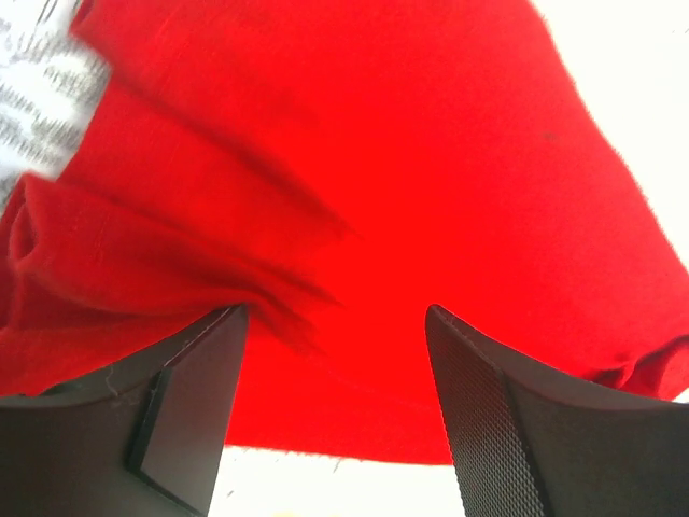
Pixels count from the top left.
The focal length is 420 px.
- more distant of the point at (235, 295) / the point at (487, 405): The point at (235, 295).
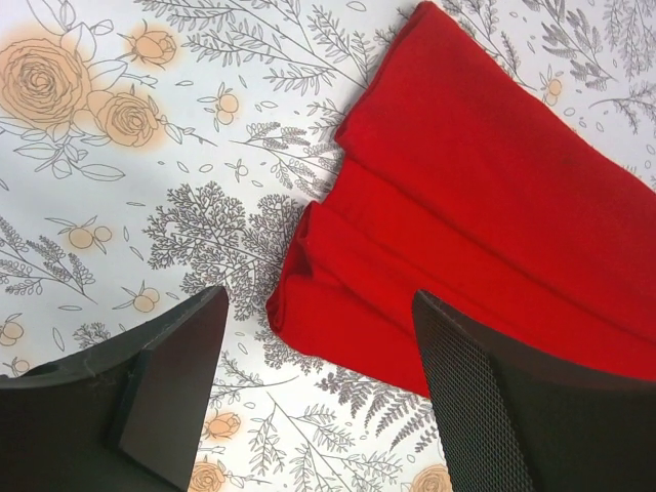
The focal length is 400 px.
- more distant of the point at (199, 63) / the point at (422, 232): The point at (422, 232).
